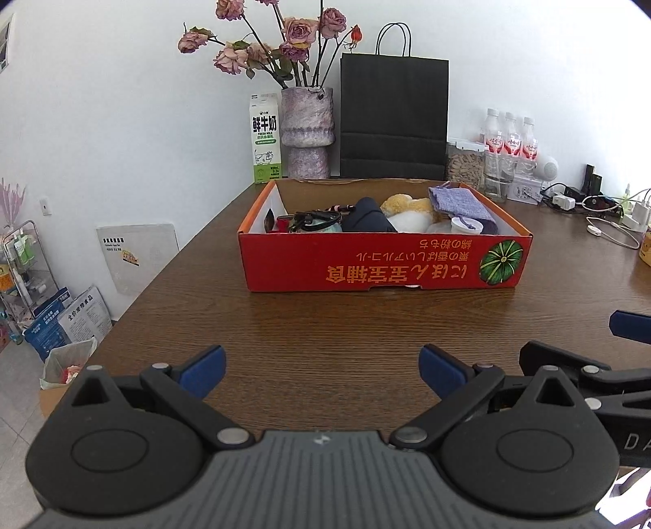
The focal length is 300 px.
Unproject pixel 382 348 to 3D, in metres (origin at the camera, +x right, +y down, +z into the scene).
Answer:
(0.052, 0.066, 0.256)

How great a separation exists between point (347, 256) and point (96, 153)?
109.6cm

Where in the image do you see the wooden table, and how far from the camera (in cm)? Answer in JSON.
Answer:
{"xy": [326, 326], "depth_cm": 28.4}

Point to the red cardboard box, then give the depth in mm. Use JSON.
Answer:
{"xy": [379, 265], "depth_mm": 306}

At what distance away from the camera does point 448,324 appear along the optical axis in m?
0.277

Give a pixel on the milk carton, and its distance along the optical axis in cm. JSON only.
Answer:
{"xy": [265, 138], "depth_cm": 69.4}

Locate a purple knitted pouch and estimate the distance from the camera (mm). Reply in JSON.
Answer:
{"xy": [460, 204], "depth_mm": 367}

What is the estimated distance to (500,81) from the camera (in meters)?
0.608

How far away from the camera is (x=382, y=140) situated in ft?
2.142

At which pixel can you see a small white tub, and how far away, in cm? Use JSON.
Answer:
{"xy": [466, 226], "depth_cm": 33.2}

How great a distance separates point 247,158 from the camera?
817 millimetres

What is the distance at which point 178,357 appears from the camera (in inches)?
9.68

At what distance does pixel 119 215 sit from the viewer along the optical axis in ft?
3.132

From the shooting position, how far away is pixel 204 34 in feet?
1.610

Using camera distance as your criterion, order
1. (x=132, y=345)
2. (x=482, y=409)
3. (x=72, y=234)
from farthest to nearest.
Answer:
(x=72, y=234)
(x=132, y=345)
(x=482, y=409)

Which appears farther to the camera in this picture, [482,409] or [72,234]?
[72,234]

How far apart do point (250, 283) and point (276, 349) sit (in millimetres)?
93

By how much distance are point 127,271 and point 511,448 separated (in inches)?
52.90

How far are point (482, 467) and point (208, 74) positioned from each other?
95.6 cm

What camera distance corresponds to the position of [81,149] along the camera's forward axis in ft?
2.696

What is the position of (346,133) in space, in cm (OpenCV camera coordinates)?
(5.5, -32.3, 65.5)

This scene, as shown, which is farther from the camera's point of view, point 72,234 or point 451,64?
point 72,234
